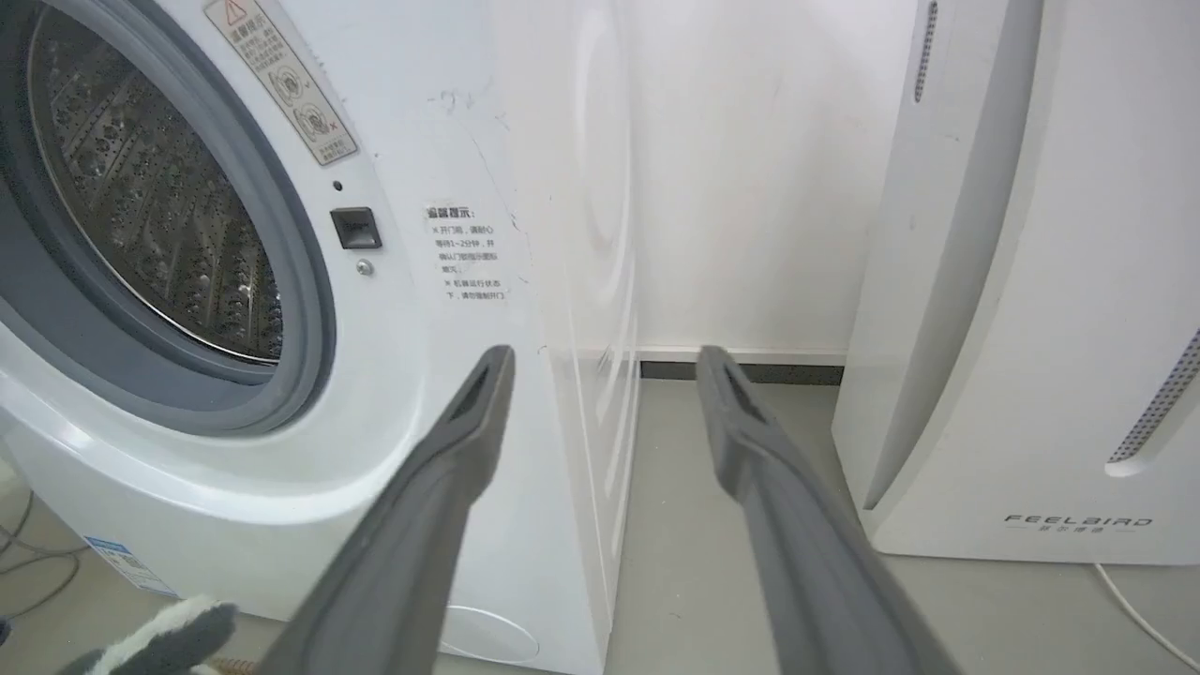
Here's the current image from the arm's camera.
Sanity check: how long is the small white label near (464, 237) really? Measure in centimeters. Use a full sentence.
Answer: Tip to tip, the small white label near (464, 237) measures about 4.8 cm.
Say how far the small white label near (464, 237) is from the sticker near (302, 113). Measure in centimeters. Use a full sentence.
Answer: In the real scene, the small white label near (464, 237) and the sticker near (302, 113) are separated by 9.9 cm, point to point.
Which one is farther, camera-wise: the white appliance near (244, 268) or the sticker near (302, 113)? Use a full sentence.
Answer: Given the white appliance near (244, 268) and the sticker near (302, 113), the farther one from the lens is the white appliance.
